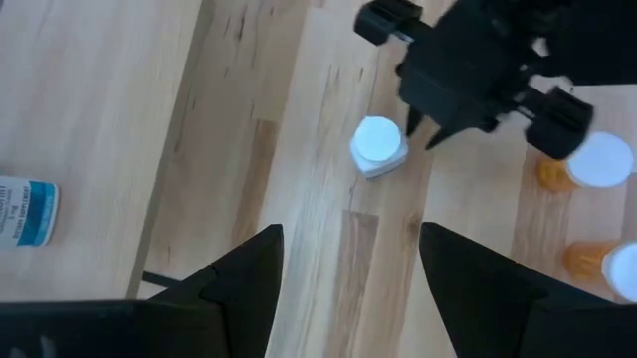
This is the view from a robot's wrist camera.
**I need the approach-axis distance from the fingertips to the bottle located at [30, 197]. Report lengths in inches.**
about 4.3 in

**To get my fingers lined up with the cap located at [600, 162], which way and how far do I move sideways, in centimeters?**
21.0 cm to the right

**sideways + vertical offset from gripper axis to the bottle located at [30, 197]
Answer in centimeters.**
21.5 cm to the left, 3.0 cm down

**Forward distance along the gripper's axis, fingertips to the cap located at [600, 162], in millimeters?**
about 147 mm

